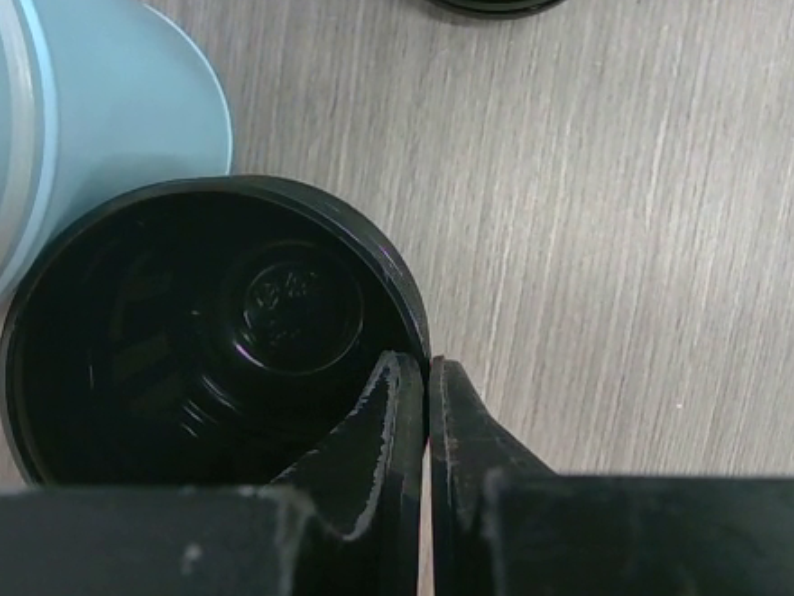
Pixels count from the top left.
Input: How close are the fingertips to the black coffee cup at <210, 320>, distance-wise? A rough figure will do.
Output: ~8 cm
